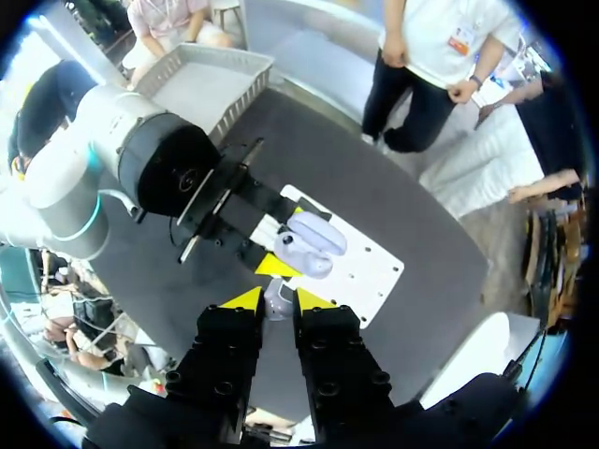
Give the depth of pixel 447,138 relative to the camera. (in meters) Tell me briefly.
From the viewpoint of this photo, pixel 447,138 is 1.023 meters away.
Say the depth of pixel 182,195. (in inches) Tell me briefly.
The estimated depth of pixel 182,195 from the camera is 5.3 inches.
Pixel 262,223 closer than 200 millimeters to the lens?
No
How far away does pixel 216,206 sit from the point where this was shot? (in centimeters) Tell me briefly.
From where the picture was taken, pixel 216,206 is about 15.5 centimeters away.
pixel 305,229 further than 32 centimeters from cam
No
